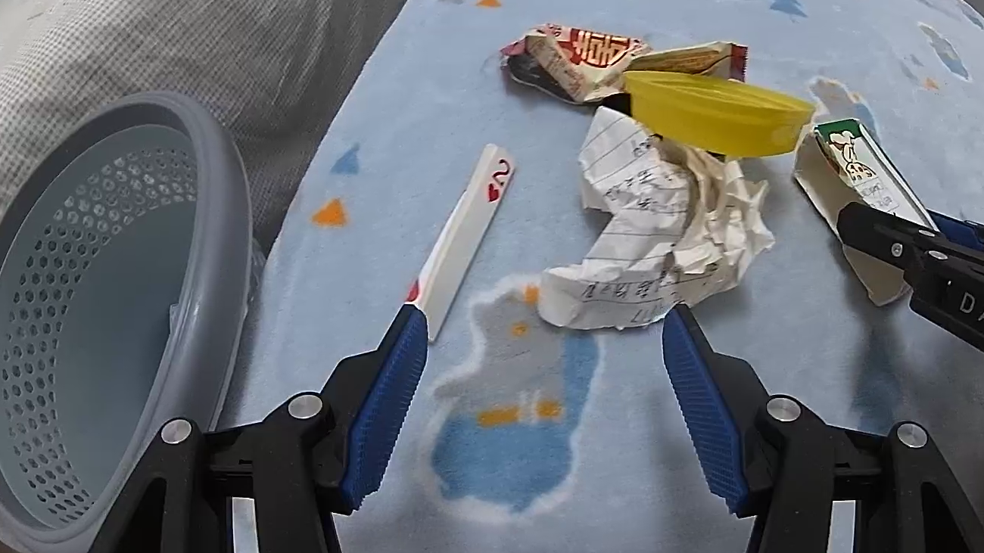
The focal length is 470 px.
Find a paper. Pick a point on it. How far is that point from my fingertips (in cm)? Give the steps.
Where the fingertips would meet: pixel (544, 330), depth ≈ 13.1 cm
Paper: pixel (686, 230), depth ≈ 15.1 cm
Ahead = object depth - fingertip depth = 15.1 - 13.1 = 2.0 cm
Right of the fingertips ≈ 4.8 cm
Down from the fingertips ≈ -2.8 cm
Distance = √(ahead² + right² + down²) = √(2.0² + 4.8² + (-2.8)²) = 5.9 cm
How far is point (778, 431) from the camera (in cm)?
6.7
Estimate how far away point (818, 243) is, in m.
0.18
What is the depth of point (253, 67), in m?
0.42
